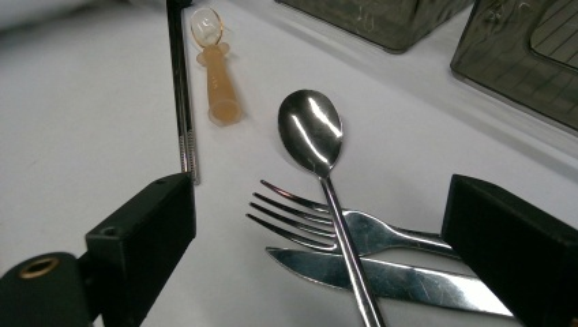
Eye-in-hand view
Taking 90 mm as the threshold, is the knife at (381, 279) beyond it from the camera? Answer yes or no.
Yes.
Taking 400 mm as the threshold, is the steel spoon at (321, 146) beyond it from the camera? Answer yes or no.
No.
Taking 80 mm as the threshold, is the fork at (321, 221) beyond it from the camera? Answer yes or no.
Yes.
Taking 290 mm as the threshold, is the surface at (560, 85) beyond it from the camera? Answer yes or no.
No.
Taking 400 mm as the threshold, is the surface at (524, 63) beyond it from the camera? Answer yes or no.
No.
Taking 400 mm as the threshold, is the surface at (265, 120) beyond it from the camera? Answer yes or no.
No.
